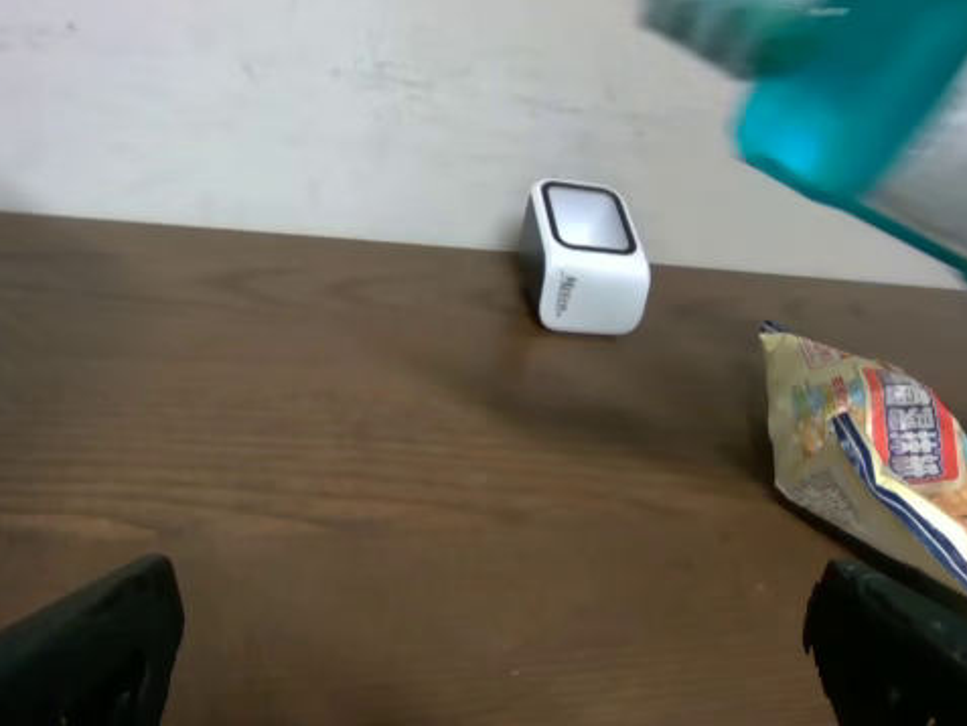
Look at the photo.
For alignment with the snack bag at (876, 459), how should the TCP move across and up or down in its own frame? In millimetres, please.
Right by 206 millimetres and down by 128 millimetres.

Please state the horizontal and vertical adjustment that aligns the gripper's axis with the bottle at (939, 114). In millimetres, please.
Right by 124 millimetres and up by 55 millimetres.

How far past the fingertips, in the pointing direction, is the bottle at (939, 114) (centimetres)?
12.1 centimetres.

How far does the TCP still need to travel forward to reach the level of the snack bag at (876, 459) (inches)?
8.7 inches.

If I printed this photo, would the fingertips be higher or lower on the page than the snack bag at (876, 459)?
Lower.

